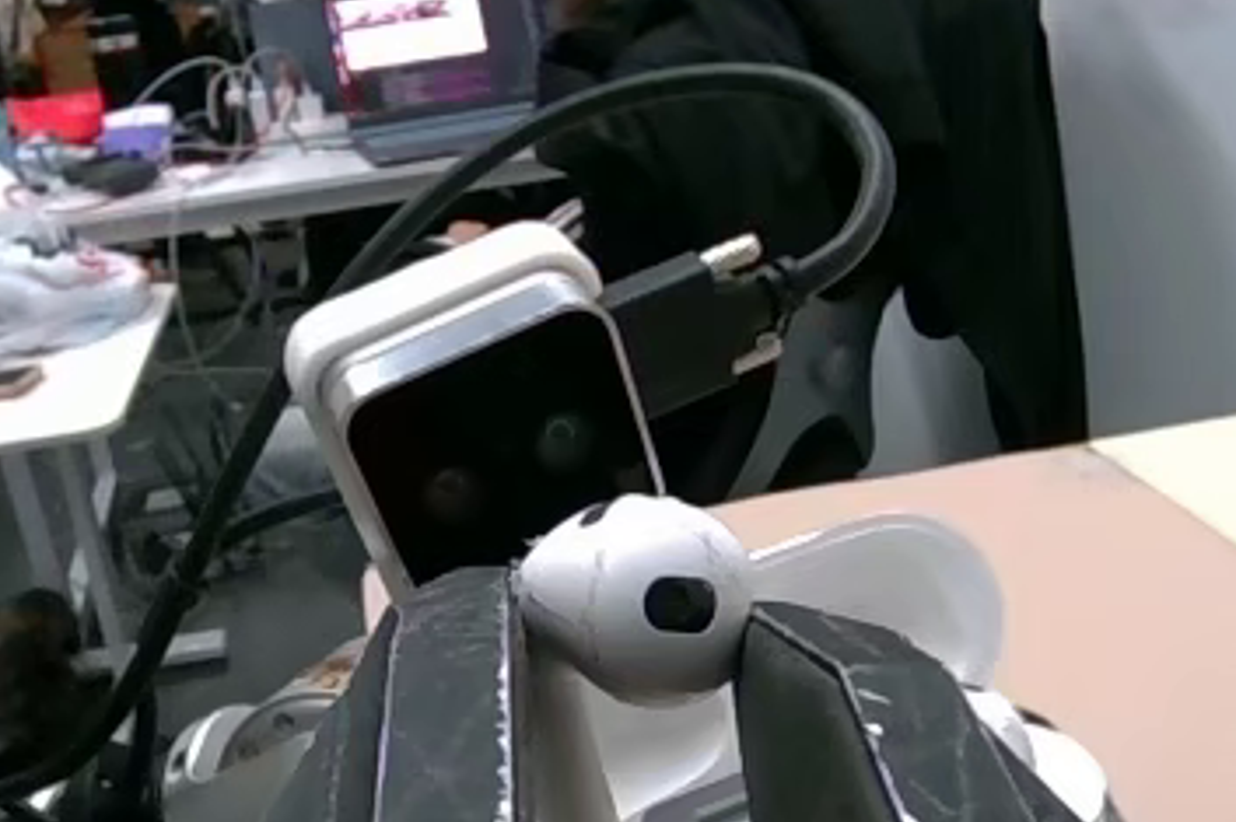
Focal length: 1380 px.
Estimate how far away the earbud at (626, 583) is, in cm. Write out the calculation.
True size ≈ 1.6 cm
Edges: (551, 533), (738, 657)
Size in the image = √((738 − 551)² + (657 − 533)²) = 224 px
Depth = focal length × true size ÷ size in the image = 1380 × 1.6 ÷ 224 = 9.9 cm
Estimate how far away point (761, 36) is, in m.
1.160
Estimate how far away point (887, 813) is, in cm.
6.9
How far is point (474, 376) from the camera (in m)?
0.188
